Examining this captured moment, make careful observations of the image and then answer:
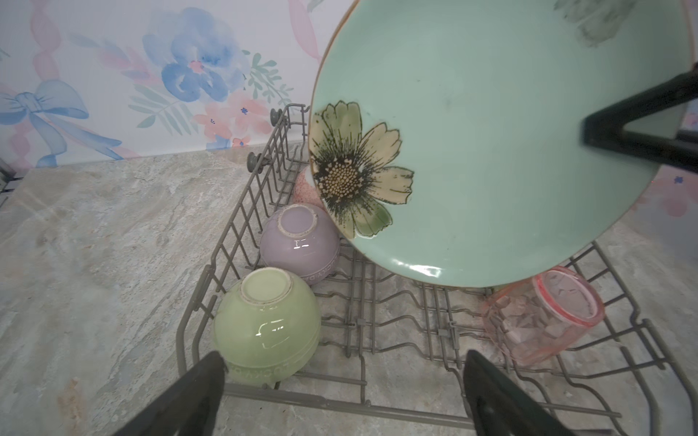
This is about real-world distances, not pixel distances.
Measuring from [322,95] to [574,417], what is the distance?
403mm

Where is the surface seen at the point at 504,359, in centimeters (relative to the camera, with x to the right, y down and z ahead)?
(19.9, 15.6, 30.0)

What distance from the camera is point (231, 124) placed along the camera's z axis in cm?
51.4

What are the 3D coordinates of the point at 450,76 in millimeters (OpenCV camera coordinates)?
(65, -83, 147)

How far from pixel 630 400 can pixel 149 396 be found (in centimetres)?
53.9

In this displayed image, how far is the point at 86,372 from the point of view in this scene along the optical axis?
0.266 m

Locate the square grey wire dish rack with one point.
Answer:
(295, 398)

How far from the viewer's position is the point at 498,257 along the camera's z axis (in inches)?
7.35

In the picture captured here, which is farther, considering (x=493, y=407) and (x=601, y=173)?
(x=601, y=173)

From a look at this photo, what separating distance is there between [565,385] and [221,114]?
673 mm

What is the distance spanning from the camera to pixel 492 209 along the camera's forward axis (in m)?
0.176

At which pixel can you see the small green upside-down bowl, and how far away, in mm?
(266,327), 223 mm

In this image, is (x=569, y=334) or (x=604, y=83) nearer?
(x=604, y=83)

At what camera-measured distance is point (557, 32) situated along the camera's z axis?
131 mm

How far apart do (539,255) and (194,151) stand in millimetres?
609

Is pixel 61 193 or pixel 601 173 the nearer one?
pixel 601 173

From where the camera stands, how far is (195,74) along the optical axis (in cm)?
43.7

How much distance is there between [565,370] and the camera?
0.291 meters

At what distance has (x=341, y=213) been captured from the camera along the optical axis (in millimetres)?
194
